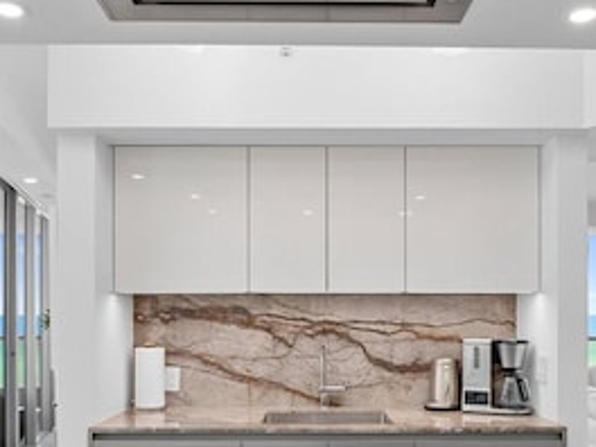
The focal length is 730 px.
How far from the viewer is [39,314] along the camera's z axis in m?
8.01

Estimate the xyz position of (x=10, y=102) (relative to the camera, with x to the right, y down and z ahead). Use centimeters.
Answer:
(-171, -70, 450)

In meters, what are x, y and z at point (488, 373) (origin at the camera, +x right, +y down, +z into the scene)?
(0.97, 0.76, 3.58)

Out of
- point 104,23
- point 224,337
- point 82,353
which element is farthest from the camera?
point 224,337

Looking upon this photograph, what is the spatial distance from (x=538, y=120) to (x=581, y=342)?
41.3 inches

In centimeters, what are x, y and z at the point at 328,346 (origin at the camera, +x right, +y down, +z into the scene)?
(17, 67, 385)

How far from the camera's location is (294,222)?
3.62 m

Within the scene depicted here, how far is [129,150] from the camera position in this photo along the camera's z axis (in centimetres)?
369

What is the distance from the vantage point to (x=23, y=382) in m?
7.38

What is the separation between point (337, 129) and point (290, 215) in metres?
0.50

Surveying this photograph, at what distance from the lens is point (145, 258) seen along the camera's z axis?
3594 millimetres

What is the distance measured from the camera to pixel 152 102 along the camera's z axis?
11.1ft

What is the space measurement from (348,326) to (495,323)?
0.80m

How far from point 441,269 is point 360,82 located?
3.22 ft

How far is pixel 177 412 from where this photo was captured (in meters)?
3.60

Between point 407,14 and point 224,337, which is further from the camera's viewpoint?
point 224,337

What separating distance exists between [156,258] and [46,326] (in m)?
5.44

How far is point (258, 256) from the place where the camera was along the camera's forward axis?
11.8 feet

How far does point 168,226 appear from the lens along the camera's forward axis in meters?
3.62

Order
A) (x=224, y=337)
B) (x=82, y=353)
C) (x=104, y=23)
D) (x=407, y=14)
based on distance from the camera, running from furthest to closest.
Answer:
(x=224, y=337) → (x=82, y=353) → (x=104, y=23) → (x=407, y=14)

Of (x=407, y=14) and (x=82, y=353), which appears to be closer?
(x=407, y=14)

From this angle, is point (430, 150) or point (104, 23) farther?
point (430, 150)

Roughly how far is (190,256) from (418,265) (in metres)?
1.13
